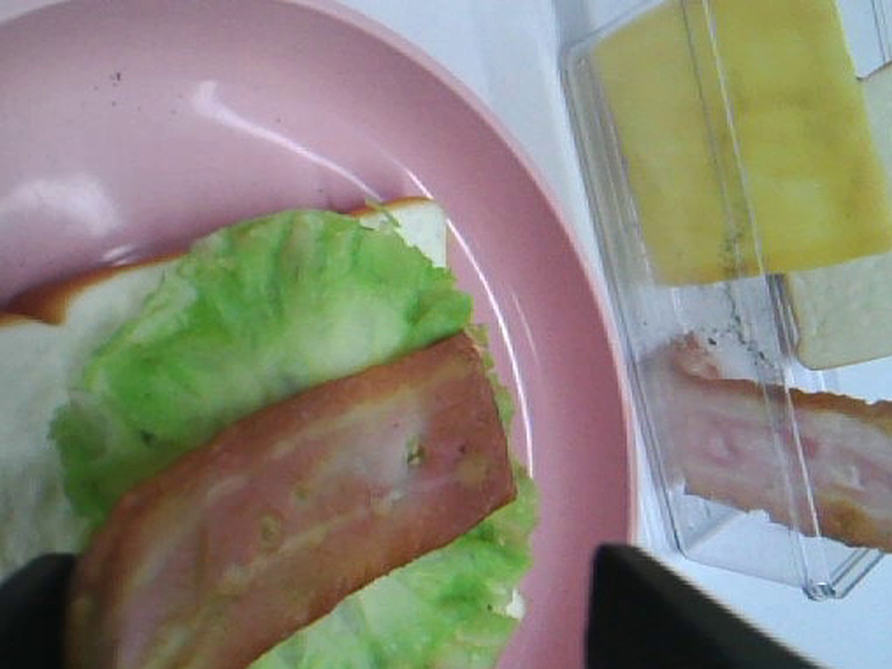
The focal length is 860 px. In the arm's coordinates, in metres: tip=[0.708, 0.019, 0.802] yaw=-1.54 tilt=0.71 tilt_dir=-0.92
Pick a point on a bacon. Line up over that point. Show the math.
Bacon: pixel (350, 478)
Going straight down, the gripper lands at: (254, 583)
Offset right in the picture ~ 0.033 m
Offset up in the picture ~ 0.014 m
Picture right, in the arm's axes = (cos(yaw), sin(yaw)) = (cos(-1.54), sin(-1.54)) = (0.031, -1.000)
Picture up, in the arm's axes = (-sin(yaw), cos(yaw)) = (1.000, 0.031)
Move = offset right * picture right + offset up * picture up = 0.033 * (0.031, -1.000) + 0.014 * (1.000, 0.031) = (0.015, -0.033) m
New position = tip + move = (0.708, 0.019) + (0.015, -0.033) = (0.723, -0.014) m
Distance to move = sqrt(0.015**2 + (-0.033)**2) = 0.036 m
Lined up already (within 0.02 m)? 0.036 >= 0.02, so no
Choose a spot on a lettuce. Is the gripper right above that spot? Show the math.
Lettuce: pixel (295, 299)
Going straight down, the gripper lands at: (254, 583)
Offset right in the picture ~ 0.025 m
Offset up in the picture ~ 0.050 m
Picture right, in the arm's axes = (cos(yaw), sin(yaw)) = (cos(-1.54), sin(-1.54)) = (0.031, -1.000)
Picture up, in the arm's axes = (-sin(yaw), cos(yaw)) = (1.000, 0.031)
Move = offset right * picture right + offset up * picture up = 0.025 * (0.031, -1.000) + 0.050 * (1.000, 0.031) = (0.051, -0.023) m
New position = tip + move = (0.708, 0.019) + (0.051, -0.023) = (0.759, -0.004) m
Distance to move = sqrt(0.051**2 + (-0.023)**2) = 0.056 m
Lined up (within 0.02 m)? 0.056 >= 0.02, so no
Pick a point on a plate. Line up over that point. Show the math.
Plate: pixel (46, 141)
Going straight down, the gripper lands at: (254, 583)
Offset right in the picture ~ -0.020 m
Offset up in the picture ~ 0.079 m
Picture right, in the arm's axes = (cos(yaw), sin(yaw)) = (cos(-1.54), sin(-1.54)) = (0.031, -1.000)
Picture up, in the arm's axes = (-sin(yaw), cos(yaw)) = (1.000, 0.031)
Move = offset right * picture right + offset up * picture up = -0.020 * (0.031, -1.000) + 0.079 * (1.000, 0.031) = (0.078, 0.022) m
New position = tip + move = (0.708, 0.019) + (0.078, 0.022) = (0.786, 0.041) m
Distance to move = sqrt(0.078**2 + 0.022**2) = 0.081 m
Lined up already (within 0.02 m)? 0.081 >= 0.02, so no
